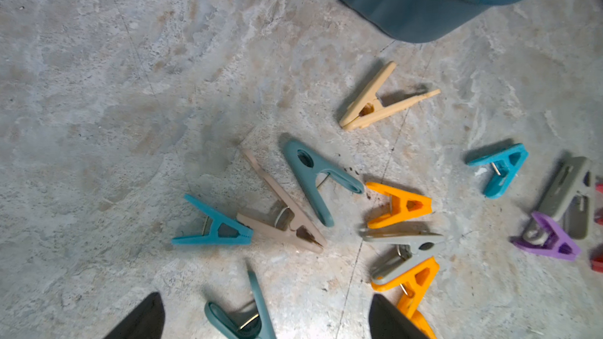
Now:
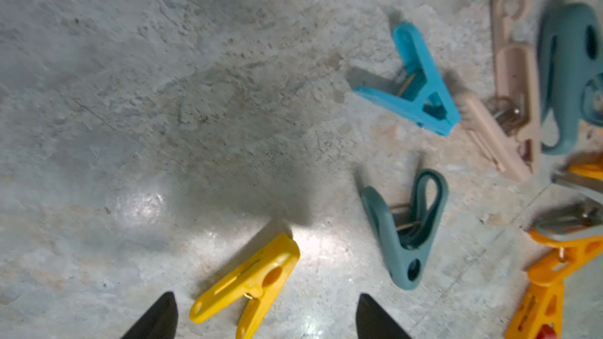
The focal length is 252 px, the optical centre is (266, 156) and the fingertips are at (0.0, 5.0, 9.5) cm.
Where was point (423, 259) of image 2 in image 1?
out of view
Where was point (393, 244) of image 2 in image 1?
out of view
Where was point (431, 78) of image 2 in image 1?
[213, 216]
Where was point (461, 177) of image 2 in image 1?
[286, 263]
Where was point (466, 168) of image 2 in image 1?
[287, 255]
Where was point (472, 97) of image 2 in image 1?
[241, 216]
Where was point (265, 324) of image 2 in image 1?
out of view
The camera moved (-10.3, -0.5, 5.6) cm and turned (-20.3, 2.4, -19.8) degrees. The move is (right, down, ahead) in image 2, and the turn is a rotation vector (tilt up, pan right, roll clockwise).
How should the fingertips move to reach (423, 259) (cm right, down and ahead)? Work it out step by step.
In image 1: out of view, so can't triangulate
Depth ≈ 11.7 cm
Right of the camera ≈ 7.3 cm
Down from the camera ≈ 4.5 cm
From the fingertips = (right, down, depth) − fingertips = (7.3, 4.5, 11.7) − (0.0, 5.0, 9.5) = (7.3, -0.5, 2.2) cm
Would closing now pinch that exact spot? no
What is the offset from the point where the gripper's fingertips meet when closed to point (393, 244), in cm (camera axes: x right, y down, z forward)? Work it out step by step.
In image 1: out of view, so can't triangulate
Depth ≈ 11.1 cm
Right of the camera ≈ 5.6 cm
Down from the camera ≈ 3.6 cm
From the fingertips = (right, down, depth) − fingertips = (5.6, 3.6, 11.1) − (0.0, 5.0, 9.5) = (5.6, -1.4, 1.6) cm
Would closing now pinch that exact spot? no
